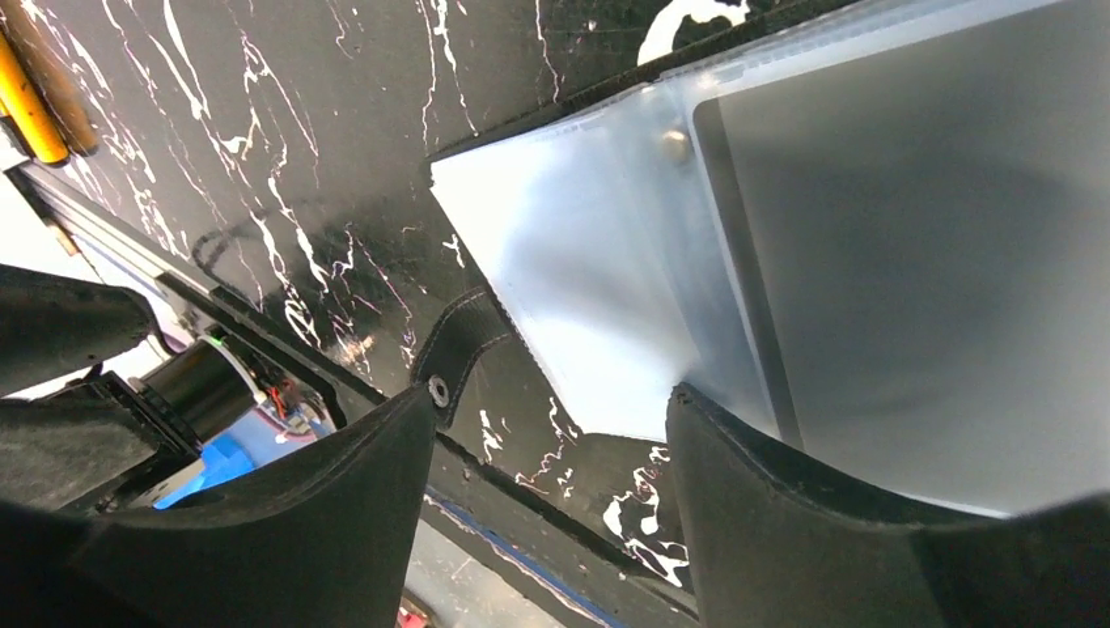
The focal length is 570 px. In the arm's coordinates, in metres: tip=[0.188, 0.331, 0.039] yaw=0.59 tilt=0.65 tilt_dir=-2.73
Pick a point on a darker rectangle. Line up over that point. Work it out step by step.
Darker rectangle: at (916, 236)
Going straight down, the gripper lands at: (586, 353)
Gap right in the image ≈ 0.059 m
Gap up in the image ≈ 0.065 m
Image right, in the arm's axes = (cos(yaw), sin(yaw)) = (cos(0.59), sin(0.59)) = (0.831, 0.556)
Image up, in the arm's axes = (-sin(yaw), cos(yaw)) = (-0.556, 0.831)
Move = gap right × image right + gap up × image up = 0.059 × (0.831, 0.556) + 0.065 × (-0.556, 0.831) = (0.013, 0.087) m
New position = tip + move = (0.188, 0.331) + (0.013, 0.087) = (0.201, 0.418) m
Length of the move = √(0.013² + 0.087²) = 0.088 m
Already lined up (within 0.02 m)? 0.088 ≥ 0.02, so no
